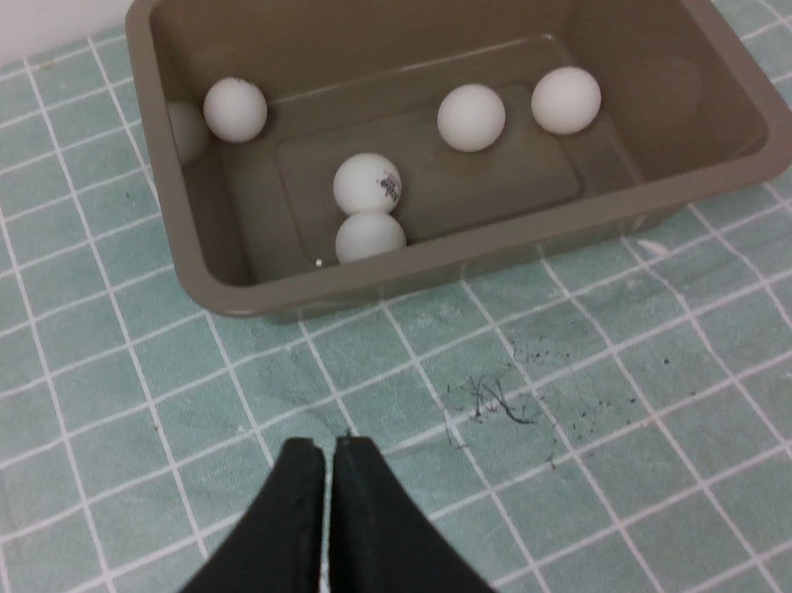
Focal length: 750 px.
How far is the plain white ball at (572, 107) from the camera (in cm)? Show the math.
Physical size: about 3.9 cm
Opposite edges: (542, 77), (589, 124)
Size in pixels = sqrt((589 - 542)^2 + (124 - 77)^2) = 66 px
Distance = focal length * physical size / size in pixels = 750 * 3.9 / 66 = 44.3 cm
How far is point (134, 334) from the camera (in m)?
0.42
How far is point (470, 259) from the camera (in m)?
0.34
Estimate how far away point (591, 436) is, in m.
0.38
